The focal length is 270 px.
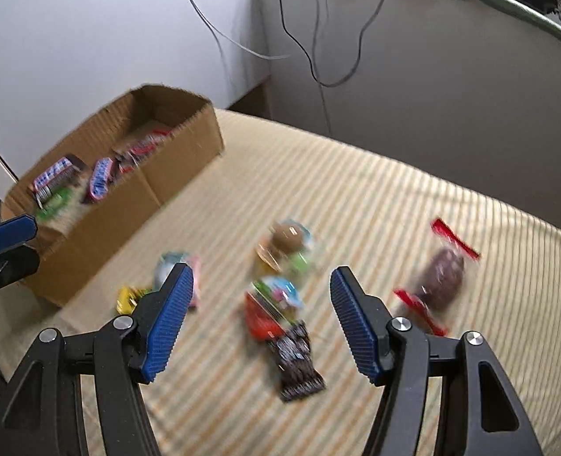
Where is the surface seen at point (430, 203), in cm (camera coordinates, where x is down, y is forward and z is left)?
(-1.9, 22.5, -14.0)

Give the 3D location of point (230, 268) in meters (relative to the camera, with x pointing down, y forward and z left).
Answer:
(0.032, 0.213, 0.040)

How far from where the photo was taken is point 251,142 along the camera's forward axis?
0.293 metres

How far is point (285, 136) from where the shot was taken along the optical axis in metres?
0.294

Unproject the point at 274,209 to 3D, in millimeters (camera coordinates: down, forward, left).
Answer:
(-16, 240, 6)

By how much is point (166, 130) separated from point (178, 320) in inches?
12.06

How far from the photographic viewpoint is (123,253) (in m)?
0.226

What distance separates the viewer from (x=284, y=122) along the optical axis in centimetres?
75.3

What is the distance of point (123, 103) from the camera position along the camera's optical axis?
30.1 cm

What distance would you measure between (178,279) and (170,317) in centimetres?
1.9

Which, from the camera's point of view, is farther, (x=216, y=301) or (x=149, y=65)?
(x=149, y=65)

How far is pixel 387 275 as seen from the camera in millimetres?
196

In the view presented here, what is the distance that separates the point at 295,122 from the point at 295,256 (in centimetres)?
61.2

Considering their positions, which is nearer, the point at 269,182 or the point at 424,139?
the point at 269,182

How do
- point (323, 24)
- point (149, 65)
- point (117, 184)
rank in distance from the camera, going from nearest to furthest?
1. point (117, 184)
2. point (149, 65)
3. point (323, 24)

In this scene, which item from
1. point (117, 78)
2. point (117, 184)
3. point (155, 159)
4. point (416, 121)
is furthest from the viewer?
point (416, 121)

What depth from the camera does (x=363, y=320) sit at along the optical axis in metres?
0.083

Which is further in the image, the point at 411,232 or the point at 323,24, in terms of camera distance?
the point at 323,24

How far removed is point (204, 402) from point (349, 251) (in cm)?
15.6

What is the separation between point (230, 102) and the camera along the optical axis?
0.581 m

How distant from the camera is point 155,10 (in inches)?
12.12

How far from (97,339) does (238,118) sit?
0.313 meters

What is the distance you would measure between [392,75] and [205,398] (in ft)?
1.976
